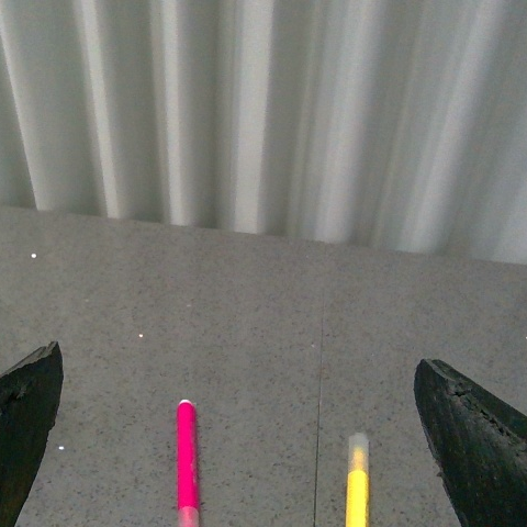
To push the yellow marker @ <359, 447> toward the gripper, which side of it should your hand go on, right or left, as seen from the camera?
Right
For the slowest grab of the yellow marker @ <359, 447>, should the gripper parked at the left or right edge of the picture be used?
Left
